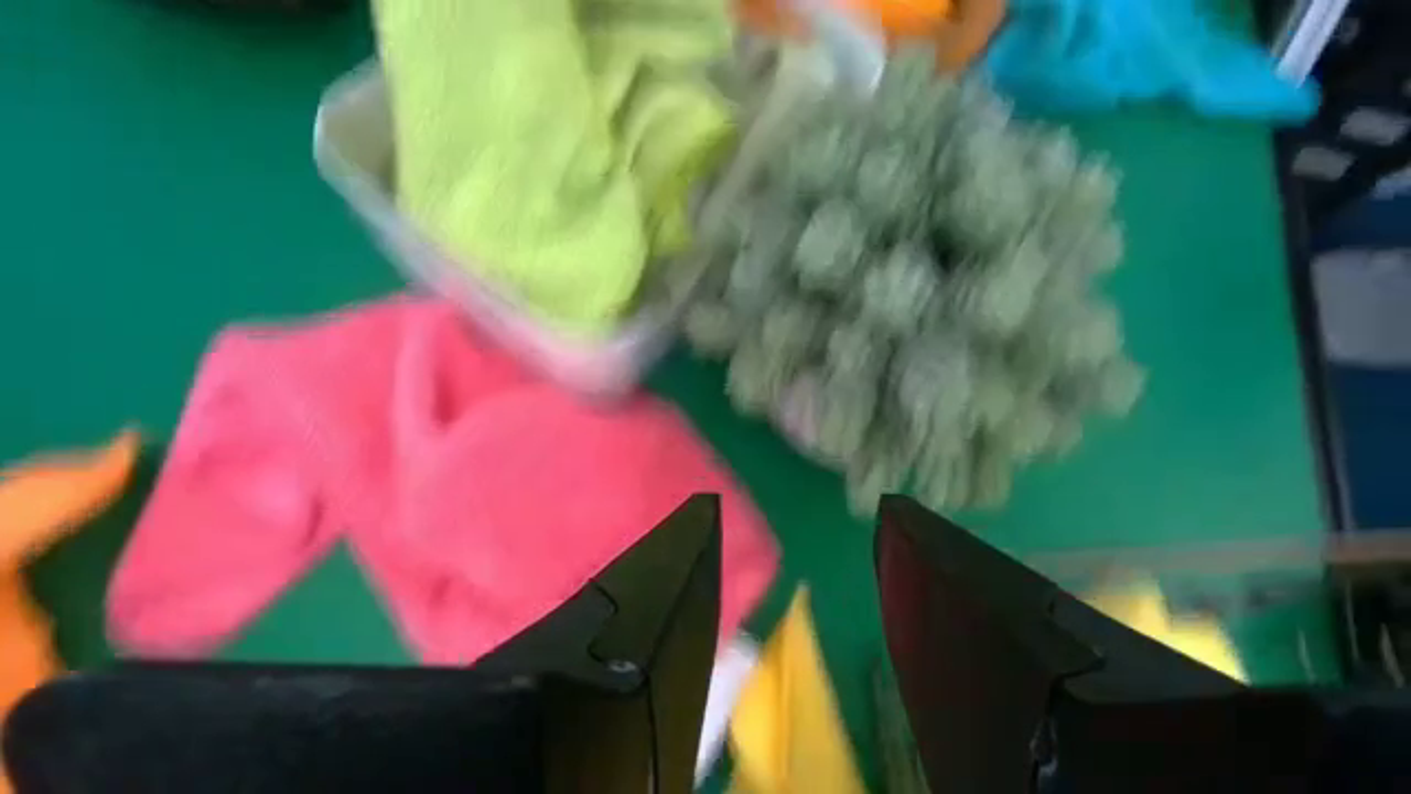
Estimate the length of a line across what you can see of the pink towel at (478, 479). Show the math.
Real size ≈ 21.6 cm
Opposite edges: (161, 475), (737, 484)
Apparent size = √((737 - 161)² + (484 - 475)²) = 576 px
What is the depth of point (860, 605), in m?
0.299
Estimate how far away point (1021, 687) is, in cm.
6.2
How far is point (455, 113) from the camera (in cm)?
21.9
